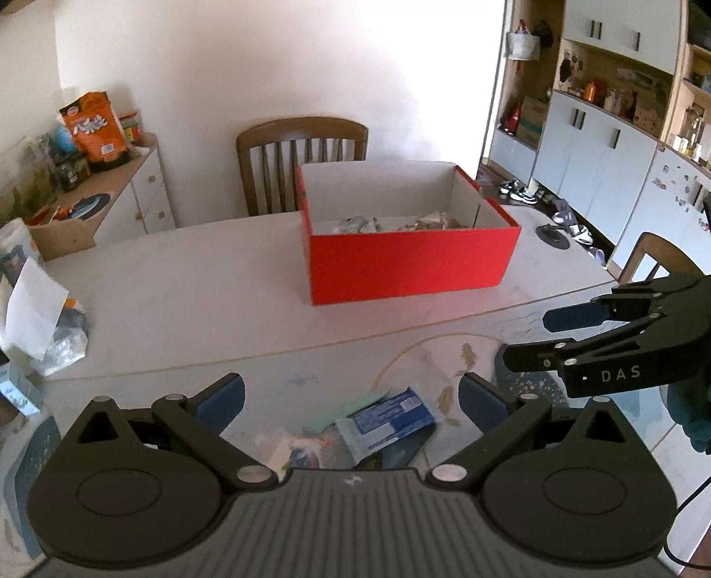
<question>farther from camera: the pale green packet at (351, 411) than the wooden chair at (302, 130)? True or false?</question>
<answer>False</answer>
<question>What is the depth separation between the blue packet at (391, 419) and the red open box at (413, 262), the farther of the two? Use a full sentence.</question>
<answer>With the blue packet at (391, 419) set to zero depth, the red open box at (413, 262) sits at 10.1 cm.</answer>
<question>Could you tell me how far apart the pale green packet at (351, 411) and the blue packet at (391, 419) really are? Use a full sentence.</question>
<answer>Going straight from the pale green packet at (351, 411) to the blue packet at (391, 419) covers 4.2 cm.</answer>
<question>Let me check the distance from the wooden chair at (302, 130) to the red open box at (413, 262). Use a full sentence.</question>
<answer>The distance of the wooden chair at (302, 130) from the red open box at (413, 262) is about 86.0 cm.</answer>
